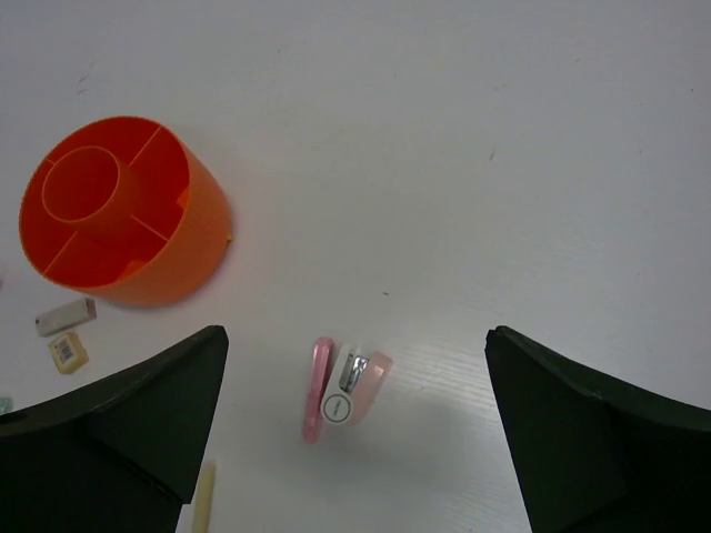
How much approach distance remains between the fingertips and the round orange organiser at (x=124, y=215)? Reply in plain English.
Approximately 16.4 cm.

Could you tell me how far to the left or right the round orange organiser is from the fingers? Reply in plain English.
Looks like 17.4 cm left.

